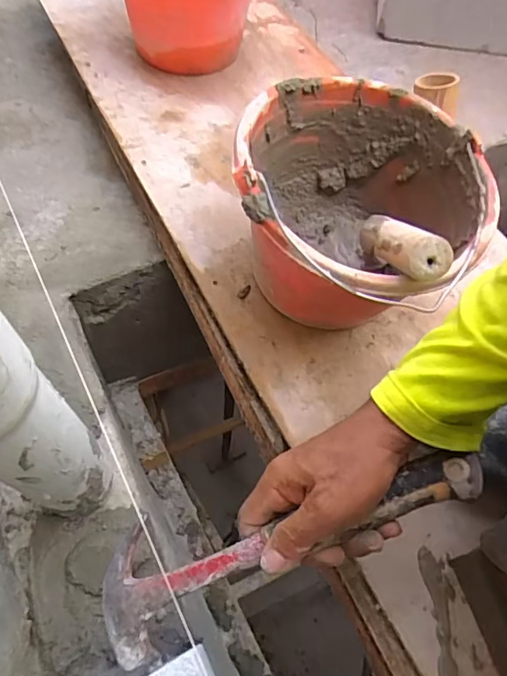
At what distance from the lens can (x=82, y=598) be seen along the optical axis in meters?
0.45

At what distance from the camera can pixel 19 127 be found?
2.676 ft

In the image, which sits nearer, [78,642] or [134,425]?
[78,642]

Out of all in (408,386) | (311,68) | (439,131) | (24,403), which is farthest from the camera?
(311,68)

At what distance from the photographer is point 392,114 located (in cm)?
52.0

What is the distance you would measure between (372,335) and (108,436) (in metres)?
0.30

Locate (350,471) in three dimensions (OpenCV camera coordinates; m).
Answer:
(0.060, 0.084, 0.319)

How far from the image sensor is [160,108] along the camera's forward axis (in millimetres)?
706

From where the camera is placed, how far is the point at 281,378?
0.51 meters

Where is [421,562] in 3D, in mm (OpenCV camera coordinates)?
(139, 187, 428)

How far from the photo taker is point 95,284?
0.65 m

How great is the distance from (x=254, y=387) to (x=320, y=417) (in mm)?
71

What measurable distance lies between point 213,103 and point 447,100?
318 millimetres

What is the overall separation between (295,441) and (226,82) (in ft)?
1.85

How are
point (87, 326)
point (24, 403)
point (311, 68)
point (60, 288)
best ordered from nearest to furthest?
point (24, 403) < point (60, 288) < point (87, 326) < point (311, 68)

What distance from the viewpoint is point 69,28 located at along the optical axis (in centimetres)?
79.4

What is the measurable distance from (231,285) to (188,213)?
0.388 feet

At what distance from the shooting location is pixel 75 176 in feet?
2.48

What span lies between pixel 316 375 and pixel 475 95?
721mm

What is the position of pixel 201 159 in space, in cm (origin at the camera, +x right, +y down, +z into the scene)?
(-6.9, -23.3, 65.5)

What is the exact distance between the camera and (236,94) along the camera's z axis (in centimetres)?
74.7

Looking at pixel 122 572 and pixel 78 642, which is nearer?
pixel 122 572
